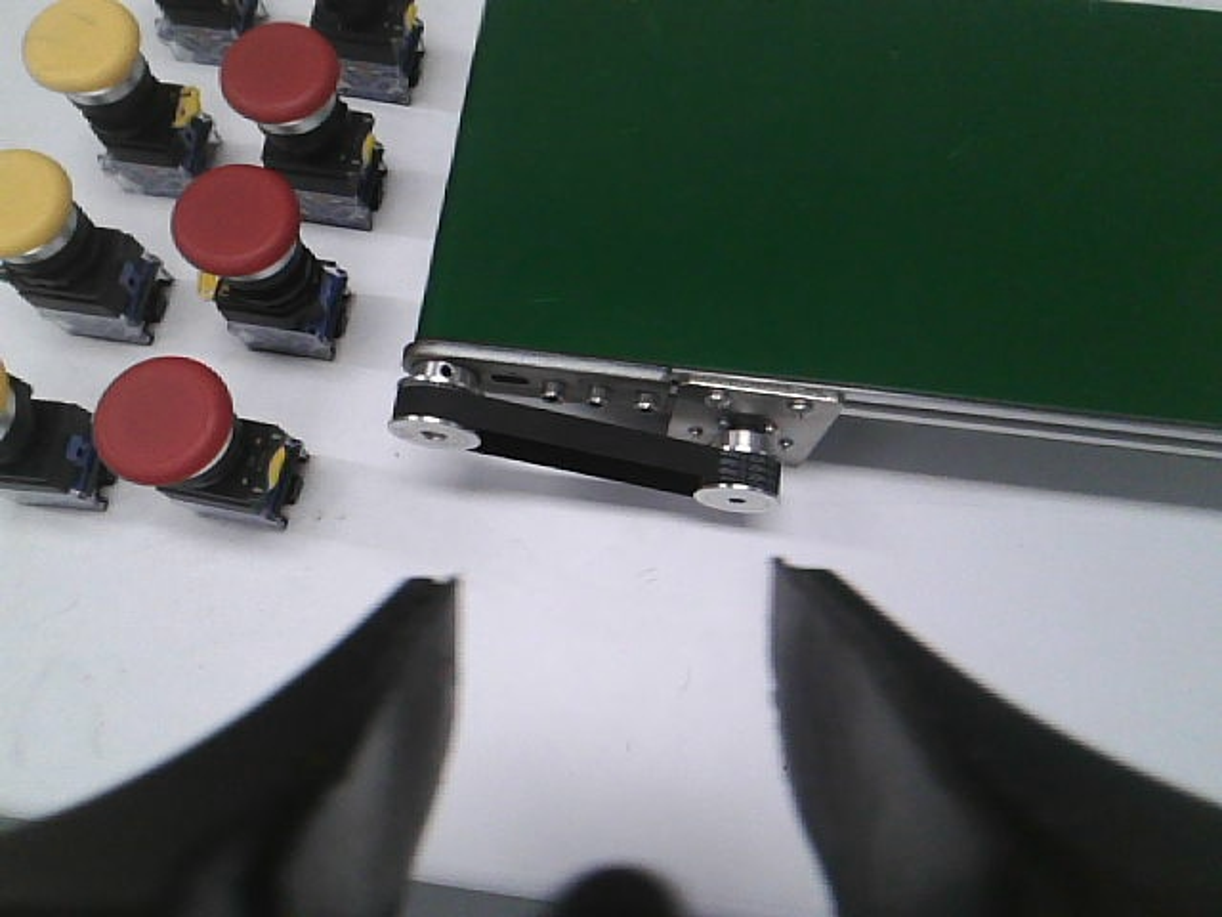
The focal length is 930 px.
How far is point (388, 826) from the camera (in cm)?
9.0
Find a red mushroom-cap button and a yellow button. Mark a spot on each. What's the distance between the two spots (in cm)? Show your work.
Red mushroom-cap button: at (163, 419), depth ≈ 26.6 cm
Yellow button: at (83, 42), depth ≈ 30.9 cm
Gap in the image plane ≈ 13.2 cm
Depth gap = 30.9 − 26.6 = 4.3 cm
Distance = √(gap in the image plane² + depth gap²) = √(13.2² + 4.3²) = 13.9 cm
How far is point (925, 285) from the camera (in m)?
0.28
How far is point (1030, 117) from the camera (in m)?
0.30
